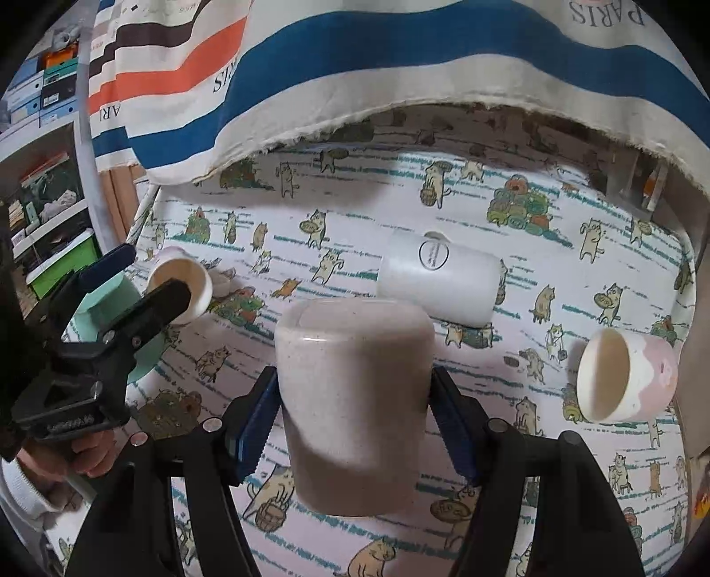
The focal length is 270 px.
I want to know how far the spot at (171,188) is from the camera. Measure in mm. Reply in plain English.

The depth is 409 mm.

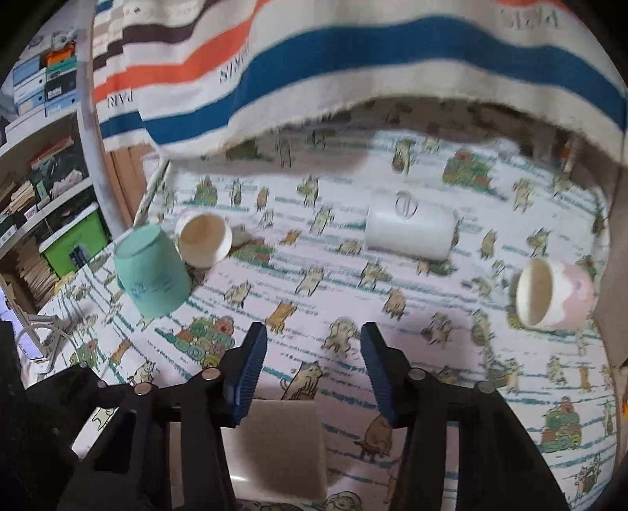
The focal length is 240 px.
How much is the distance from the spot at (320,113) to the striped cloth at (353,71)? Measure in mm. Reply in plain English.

Close to 71 mm.

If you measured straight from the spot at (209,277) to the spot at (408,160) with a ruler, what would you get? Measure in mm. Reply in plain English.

Around 326 mm.

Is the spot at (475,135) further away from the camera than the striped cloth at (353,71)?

Yes

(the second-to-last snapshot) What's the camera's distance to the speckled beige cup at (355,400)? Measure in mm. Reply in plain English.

85 mm from the camera.

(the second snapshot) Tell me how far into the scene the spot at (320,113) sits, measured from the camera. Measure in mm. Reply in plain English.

Its depth is about 234 mm.

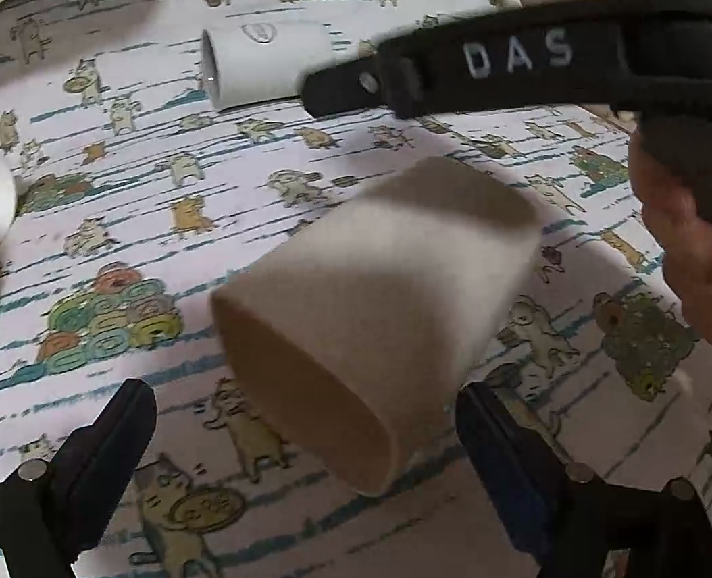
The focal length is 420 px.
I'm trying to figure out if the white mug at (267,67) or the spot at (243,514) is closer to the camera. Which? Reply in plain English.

the spot at (243,514)

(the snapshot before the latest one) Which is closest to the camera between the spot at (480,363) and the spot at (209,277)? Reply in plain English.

The spot at (480,363) is closer.

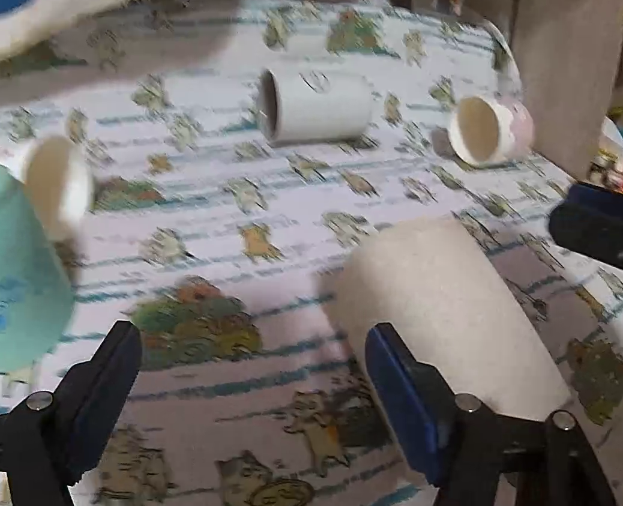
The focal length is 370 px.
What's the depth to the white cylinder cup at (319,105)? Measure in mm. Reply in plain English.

The camera is 346 mm from the white cylinder cup at (319,105).

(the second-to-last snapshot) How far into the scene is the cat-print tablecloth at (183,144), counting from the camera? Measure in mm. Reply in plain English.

I'd estimate 292 mm.

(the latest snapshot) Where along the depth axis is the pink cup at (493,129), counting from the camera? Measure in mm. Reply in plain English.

Approximately 361 mm.

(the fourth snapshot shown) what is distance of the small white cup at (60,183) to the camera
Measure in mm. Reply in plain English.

The camera is 238 mm from the small white cup at (60,183).

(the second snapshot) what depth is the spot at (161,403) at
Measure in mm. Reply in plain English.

Around 62 mm.

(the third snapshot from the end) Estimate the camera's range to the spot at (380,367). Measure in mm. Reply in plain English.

I'd estimate 86 mm.

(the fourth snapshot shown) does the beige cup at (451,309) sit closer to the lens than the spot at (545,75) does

Yes

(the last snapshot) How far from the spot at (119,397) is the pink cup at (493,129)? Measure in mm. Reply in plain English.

They're about 416 mm apart.

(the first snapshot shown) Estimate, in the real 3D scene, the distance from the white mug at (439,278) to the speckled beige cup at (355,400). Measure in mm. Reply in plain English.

Roughly 171 mm in a straight line.

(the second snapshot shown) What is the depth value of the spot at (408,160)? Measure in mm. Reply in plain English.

Roughly 309 mm from the viewpoint.

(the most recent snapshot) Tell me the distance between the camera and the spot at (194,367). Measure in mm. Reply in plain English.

It's about 173 mm away.

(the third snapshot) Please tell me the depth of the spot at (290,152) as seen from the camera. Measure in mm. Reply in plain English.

The camera is 286 mm from the spot at (290,152).

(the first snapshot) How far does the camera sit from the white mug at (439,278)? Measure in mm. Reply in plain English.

Maybe 230 mm.

